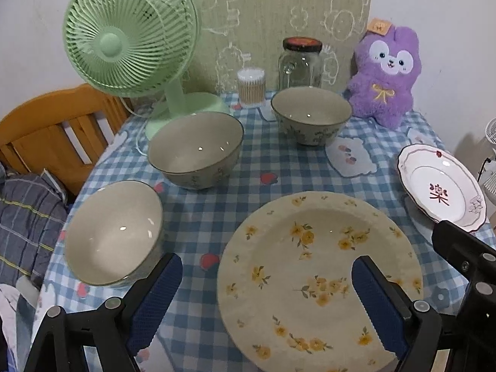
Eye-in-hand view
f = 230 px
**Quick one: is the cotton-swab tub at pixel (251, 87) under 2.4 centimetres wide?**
no

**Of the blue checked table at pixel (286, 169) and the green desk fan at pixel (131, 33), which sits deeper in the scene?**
Farther: the blue checked table

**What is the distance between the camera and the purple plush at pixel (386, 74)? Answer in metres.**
0.352 metres or so.

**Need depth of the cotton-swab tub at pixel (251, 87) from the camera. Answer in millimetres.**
It's roughly 415 millimetres from the lens.

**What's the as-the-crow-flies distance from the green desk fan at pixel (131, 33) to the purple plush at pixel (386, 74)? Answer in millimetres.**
About 416 millimetres apart.

